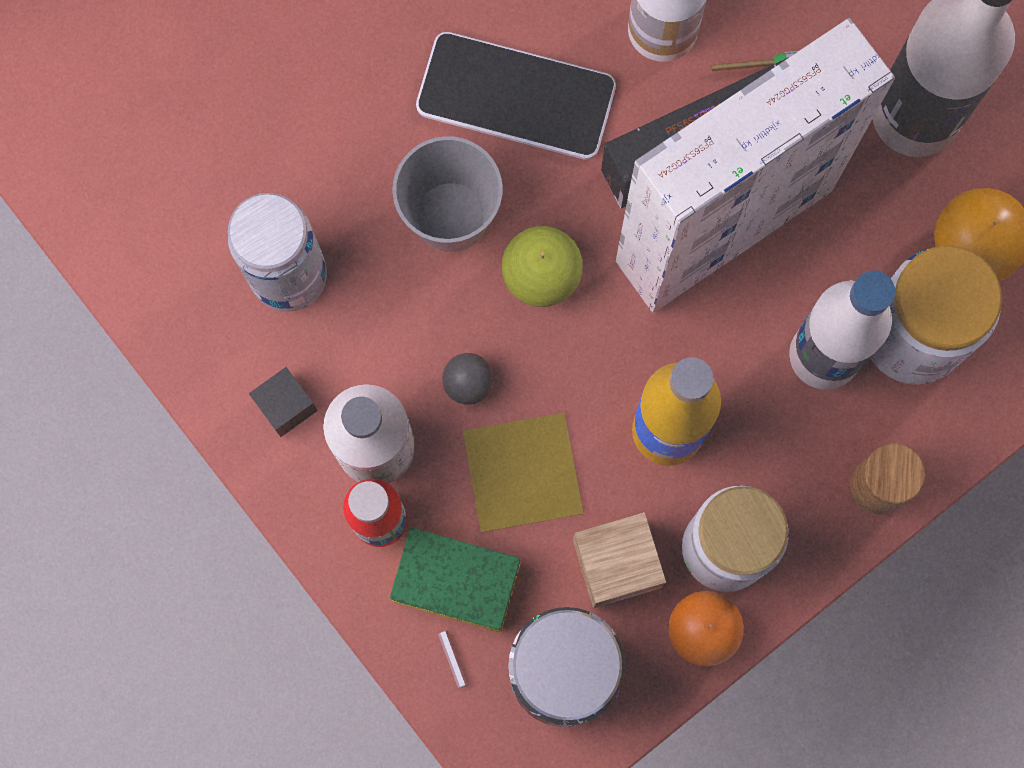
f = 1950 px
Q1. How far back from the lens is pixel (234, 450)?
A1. 162 cm

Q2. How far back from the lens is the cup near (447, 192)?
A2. 166 cm

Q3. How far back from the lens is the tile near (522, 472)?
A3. 161 cm

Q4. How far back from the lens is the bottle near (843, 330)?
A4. 147 cm

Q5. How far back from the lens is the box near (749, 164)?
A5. 136 cm

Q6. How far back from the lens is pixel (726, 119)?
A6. 137 cm

